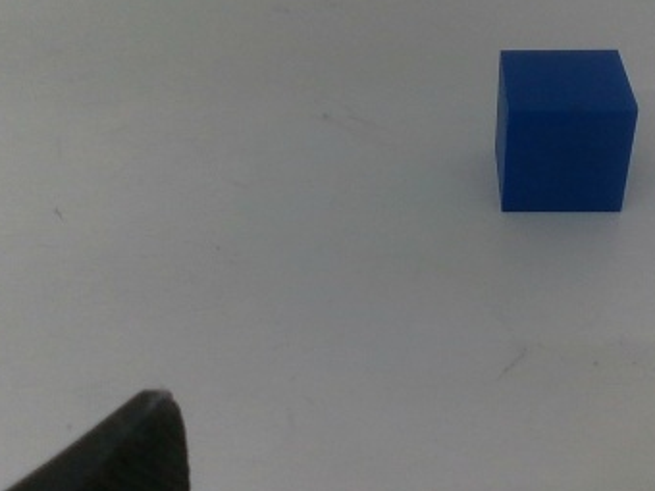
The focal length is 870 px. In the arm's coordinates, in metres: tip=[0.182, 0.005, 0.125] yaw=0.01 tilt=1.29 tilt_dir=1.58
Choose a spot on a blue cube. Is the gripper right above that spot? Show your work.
Blue cube: pixel (567, 104)
Spot straight below the gripper: below the picture
Error right in the picture ≈ 0.057 m
Error up in the picture ≈ 0.226 m
Picture right, in the arm's axes = (cos(yaw), sin(yaw)) = (cos(0.01), sin(0.01)) = (1.000, 0.010)
Picture up, in the arm's axes = (-sin(yaw), cos(yaw)) = (-0.010, 1.000)
Move = error right × picture right + error up × picture up = 0.057 × (1.000, 0.010) + 0.226 × (-0.010, 1.000) = (0.055, 0.227) m
New position = tip + move = (0.182, 0.005) + (0.055, 0.227) = (0.237, 0.232) m
Length of the move = √(0.055² + 0.227²) = 0.234 m
Lined up (within 0.02 m)? 0.234 ≥ 0.02, so no
